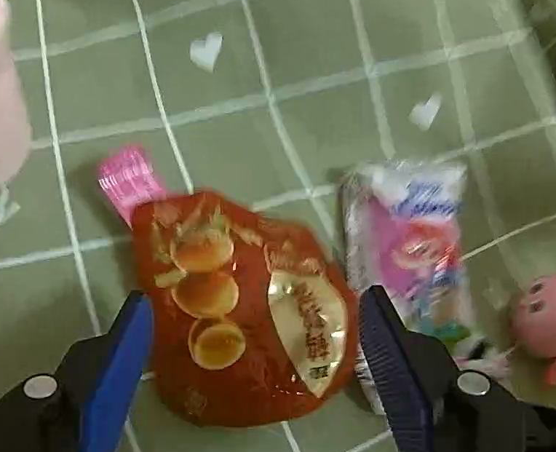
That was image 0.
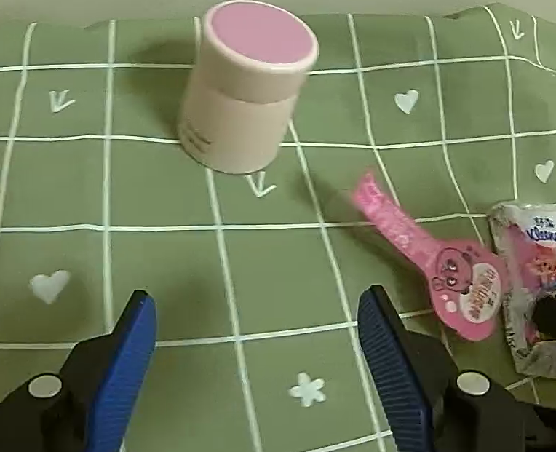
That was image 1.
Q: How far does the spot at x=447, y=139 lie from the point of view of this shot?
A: In camera coordinates, the spot at x=447, y=139 has a depth of 255 mm.
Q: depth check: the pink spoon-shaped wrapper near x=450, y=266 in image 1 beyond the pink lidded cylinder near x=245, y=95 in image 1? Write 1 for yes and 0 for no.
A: 1
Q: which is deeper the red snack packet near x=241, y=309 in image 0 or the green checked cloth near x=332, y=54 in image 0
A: Between the red snack packet near x=241, y=309 in image 0 and the green checked cloth near x=332, y=54 in image 0, the more distant from the lens is the green checked cloth.
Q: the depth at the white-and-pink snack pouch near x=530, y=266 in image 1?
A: The depth of the white-and-pink snack pouch near x=530, y=266 in image 1 is 215 mm.
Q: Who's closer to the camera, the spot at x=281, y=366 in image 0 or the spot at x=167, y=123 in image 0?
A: For the spot at x=281, y=366 in image 0 versus the spot at x=167, y=123 in image 0, closer to the camera is the spot at x=281, y=366 in image 0.
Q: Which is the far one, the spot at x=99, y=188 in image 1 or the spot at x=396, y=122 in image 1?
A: Between the spot at x=99, y=188 in image 1 and the spot at x=396, y=122 in image 1, the greater distance from the camera belongs to the spot at x=396, y=122 in image 1.
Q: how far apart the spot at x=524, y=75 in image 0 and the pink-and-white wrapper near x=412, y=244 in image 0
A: The estimated distance from the pink-and-white wrapper near x=412, y=244 in image 0 to the spot at x=524, y=75 in image 0 is 121 mm.
